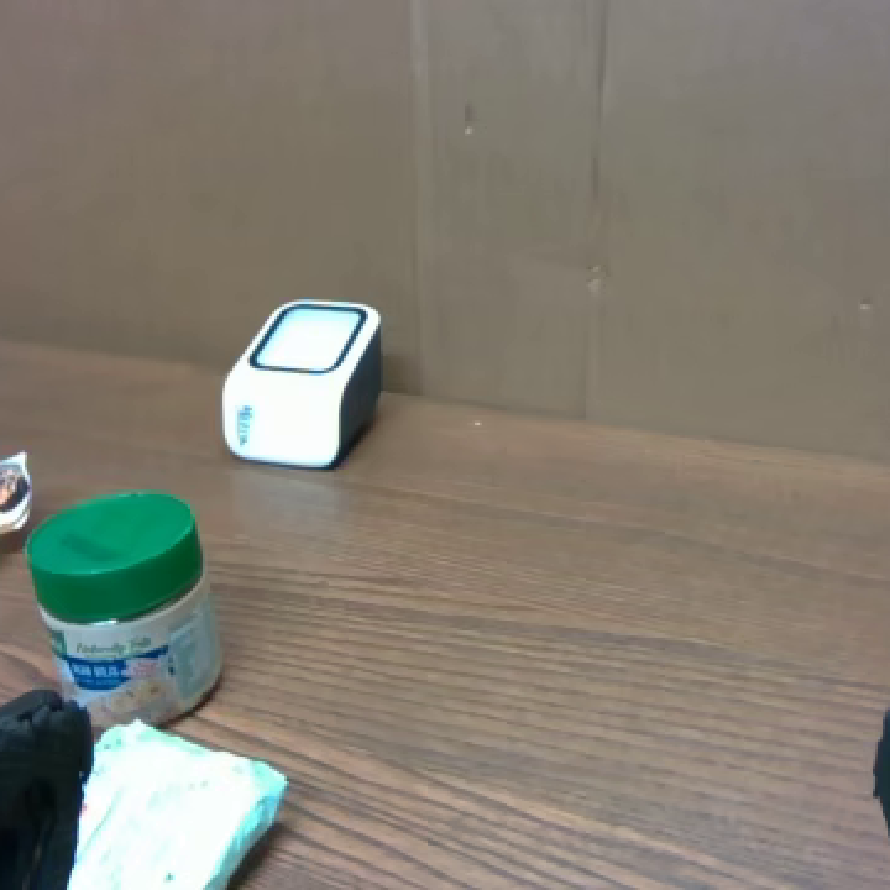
Suppose the wrist-camera picture is spun 180 degrees. Of the jar or the green packet at (179, 799), which ends up closer to the image's top?
=> the green packet
Suppose a hand presses on the camera-view left side of the jar and shoves it sideways; will the jar go away from the gripper or toward the gripper?
=> toward the gripper
Which side edge of the frame is the jar closest to: left or right?
=> left
Discarding the one that sits higher in the picture, which of the jar or the green packet at (179, 799) is kept?
=> the green packet
